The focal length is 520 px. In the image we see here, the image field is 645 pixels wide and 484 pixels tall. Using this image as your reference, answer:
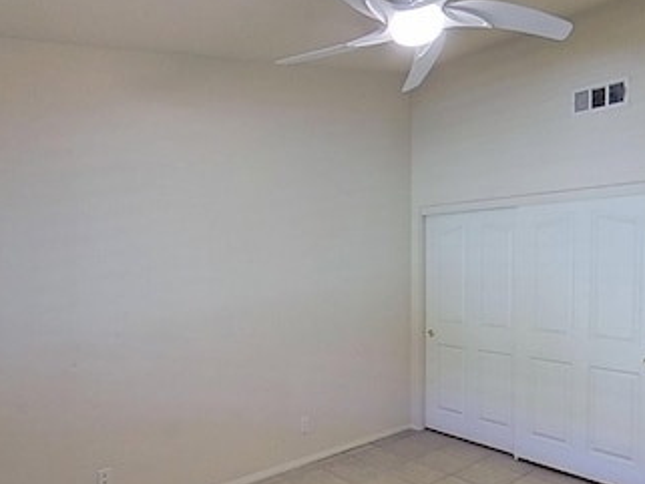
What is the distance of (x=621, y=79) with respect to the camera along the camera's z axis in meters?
3.42

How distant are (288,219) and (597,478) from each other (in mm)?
2711

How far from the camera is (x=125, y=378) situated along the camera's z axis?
116 inches

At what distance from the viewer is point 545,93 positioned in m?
3.76

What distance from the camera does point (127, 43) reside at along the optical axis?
2.94 m

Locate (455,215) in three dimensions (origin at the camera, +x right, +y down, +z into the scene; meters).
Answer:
(1.06, -0.20, 4.37)

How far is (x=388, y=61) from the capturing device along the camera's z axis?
3906mm

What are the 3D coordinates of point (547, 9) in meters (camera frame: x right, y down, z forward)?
(1.26, -1.32, 3.15)

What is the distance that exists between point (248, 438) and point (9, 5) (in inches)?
111

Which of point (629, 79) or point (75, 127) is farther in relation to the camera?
point (629, 79)

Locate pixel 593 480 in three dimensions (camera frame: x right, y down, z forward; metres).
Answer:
(1.80, 1.61, 3.54)

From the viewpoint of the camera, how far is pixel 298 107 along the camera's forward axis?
3800 millimetres

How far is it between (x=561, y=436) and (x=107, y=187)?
3441mm

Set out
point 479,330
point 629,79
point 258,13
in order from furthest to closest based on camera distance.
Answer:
point 479,330 → point 629,79 → point 258,13

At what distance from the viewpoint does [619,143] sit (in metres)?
3.44

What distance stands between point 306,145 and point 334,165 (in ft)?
0.99

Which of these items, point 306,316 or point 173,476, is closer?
point 173,476

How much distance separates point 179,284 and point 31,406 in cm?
106

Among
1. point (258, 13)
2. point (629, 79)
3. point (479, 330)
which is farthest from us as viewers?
point (479, 330)

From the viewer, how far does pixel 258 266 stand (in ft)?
11.6

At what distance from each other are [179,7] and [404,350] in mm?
3169

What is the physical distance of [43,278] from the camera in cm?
269

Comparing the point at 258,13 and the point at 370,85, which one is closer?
the point at 258,13
